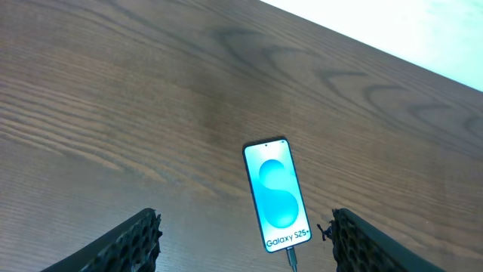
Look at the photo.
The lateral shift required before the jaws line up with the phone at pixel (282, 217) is 5.7 cm right.
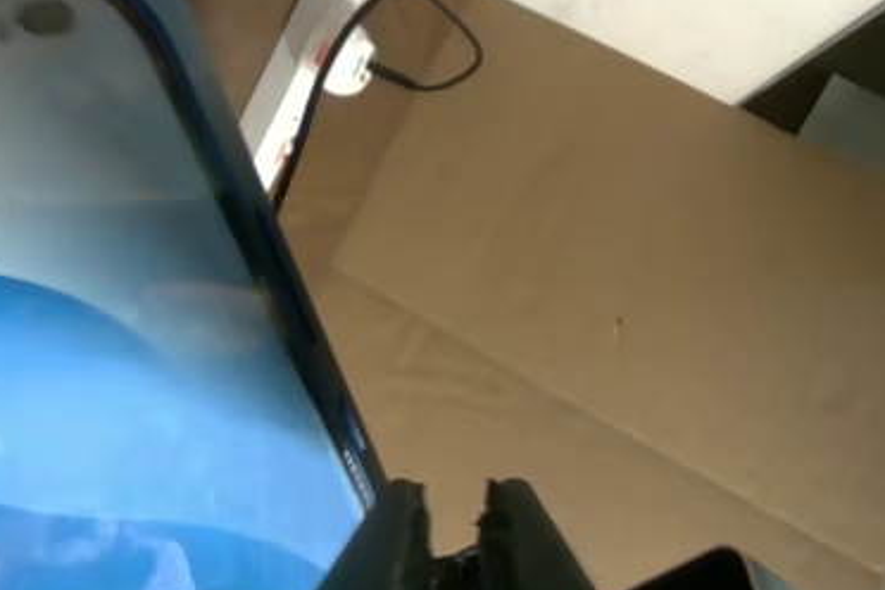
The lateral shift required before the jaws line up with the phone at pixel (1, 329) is 4.9 cm left.
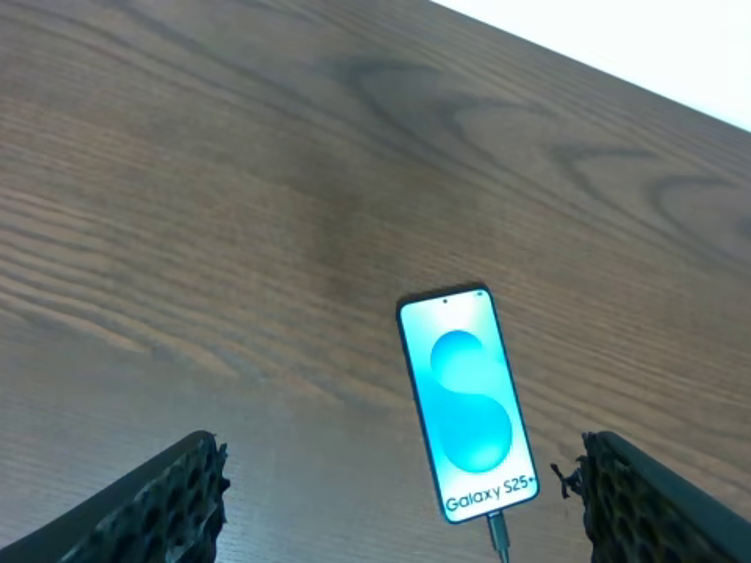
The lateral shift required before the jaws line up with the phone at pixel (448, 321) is 3.6 cm right.
